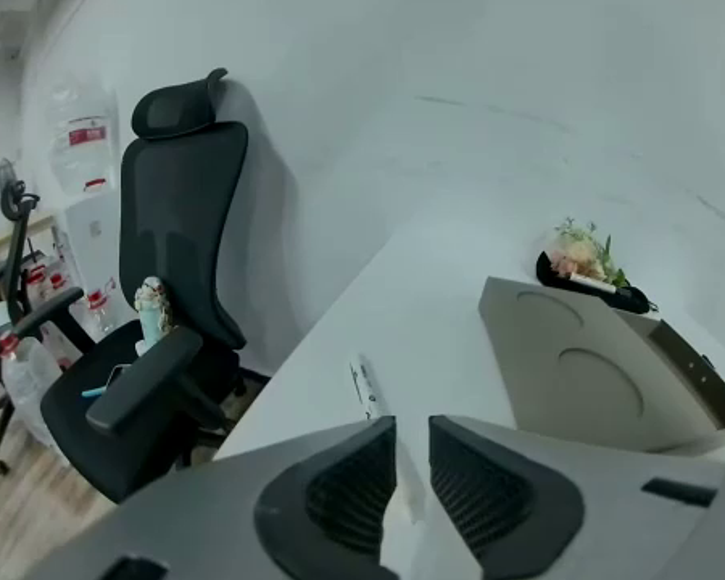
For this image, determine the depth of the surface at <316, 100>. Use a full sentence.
In camera coordinates, the surface at <316, 100> has a depth of 0.489 meters.
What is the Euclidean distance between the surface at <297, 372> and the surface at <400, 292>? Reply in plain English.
Straight-line distance, the surface at <297, 372> to the surface at <400, 292>: 0.184 meters.
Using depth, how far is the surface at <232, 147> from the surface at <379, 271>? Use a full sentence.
The straight-line distance between the surface at <232, 147> and the surface at <379, 271> is 0.453 meters.
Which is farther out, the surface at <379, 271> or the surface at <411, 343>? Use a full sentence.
Of the surface at <379, 271> and the surface at <411, 343>, the one sitting further away is the surface at <379, 271>.
